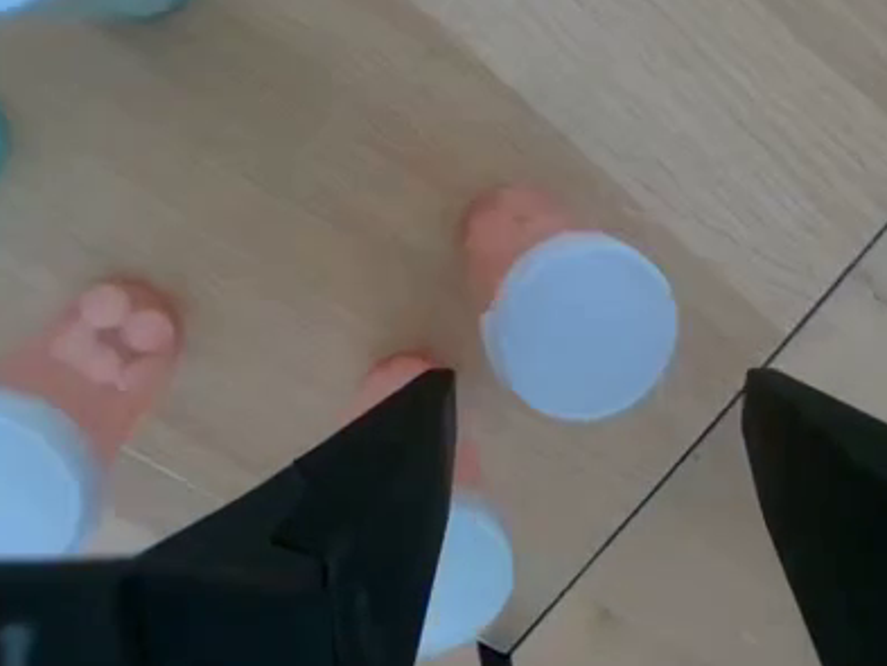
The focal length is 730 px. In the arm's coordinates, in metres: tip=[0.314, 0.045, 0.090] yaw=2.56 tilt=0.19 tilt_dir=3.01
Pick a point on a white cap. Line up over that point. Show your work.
White cap: pixel (581, 319)
Where the gripper would land: (615, 396)
Gap right in the picture ≈ -0.006 m
Gap up in the picture ≈ 0.014 m
Picture right, in the arm's axes = (cos(yaw), sin(yaw)) = (cos(2.56), sin(2.56)) = (-0.836, 0.549)
Picture up, in the arm's axes = (-sin(yaw), cos(yaw)) = (-0.549, -0.836)
Move = gap right × picture right + gap up × picture up = -0.006 × (-0.836, 0.549) + 0.014 × (-0.549, -0.836) = (-0.003, -0.015) m
Target = tip + move = (0.314, 0.045) + (-0.003, -0.015) = (0.311, 0.030) m
Length of the move = √((-0.003)² + (-0.015)²) = 0.015 m
Lined up before the move (within 0.02 m)? 0.015 < 0.02, so yes
